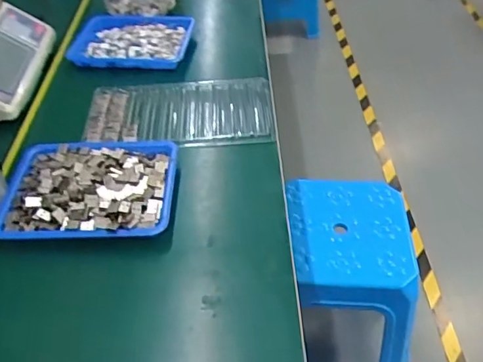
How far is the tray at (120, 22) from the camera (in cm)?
94.6
